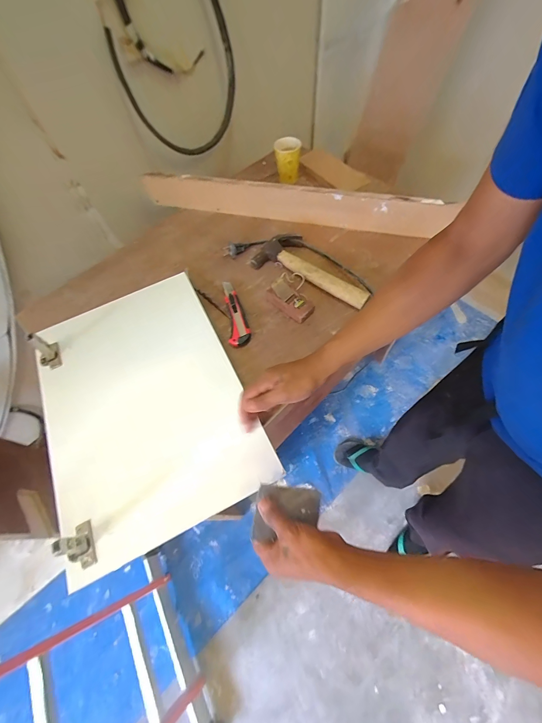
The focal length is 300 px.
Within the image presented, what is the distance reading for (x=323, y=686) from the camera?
0.920m

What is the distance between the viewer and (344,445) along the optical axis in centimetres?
122.7

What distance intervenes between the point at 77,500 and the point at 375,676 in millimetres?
1075

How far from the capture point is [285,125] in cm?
107.0

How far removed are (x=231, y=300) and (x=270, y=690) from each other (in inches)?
46.37

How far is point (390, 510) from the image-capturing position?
1.127m

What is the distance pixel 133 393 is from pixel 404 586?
589 millimetres

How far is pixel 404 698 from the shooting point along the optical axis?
35.57 inches

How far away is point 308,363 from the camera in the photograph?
1.399 ft

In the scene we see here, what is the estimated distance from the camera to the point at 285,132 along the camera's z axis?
108.6 cm

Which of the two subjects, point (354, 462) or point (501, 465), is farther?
point (354, 462)

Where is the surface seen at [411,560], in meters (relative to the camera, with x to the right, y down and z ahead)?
(0.161, 0.228, 0.339)

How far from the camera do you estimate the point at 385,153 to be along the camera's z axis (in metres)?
1.014

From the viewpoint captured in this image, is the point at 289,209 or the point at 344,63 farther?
the point at 344,63

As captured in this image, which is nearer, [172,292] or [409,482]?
[172,292]

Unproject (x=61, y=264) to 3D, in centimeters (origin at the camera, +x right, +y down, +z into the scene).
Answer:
(-66.8, -30.8, 94.5)

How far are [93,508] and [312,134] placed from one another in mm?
1430

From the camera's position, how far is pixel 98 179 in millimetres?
895

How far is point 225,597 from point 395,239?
4.076 ft

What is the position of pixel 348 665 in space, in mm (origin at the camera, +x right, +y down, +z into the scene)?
(247, 974, 951)

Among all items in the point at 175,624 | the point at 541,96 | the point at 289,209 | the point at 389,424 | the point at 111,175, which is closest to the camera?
the point at 541,96

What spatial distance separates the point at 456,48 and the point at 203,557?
70.17 inches

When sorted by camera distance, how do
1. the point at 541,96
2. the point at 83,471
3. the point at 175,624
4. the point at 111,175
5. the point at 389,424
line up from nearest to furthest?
the point at 541,96 → the point at 83,471 → the point at 111,175 → the point at 175,624 → the point at 389,424
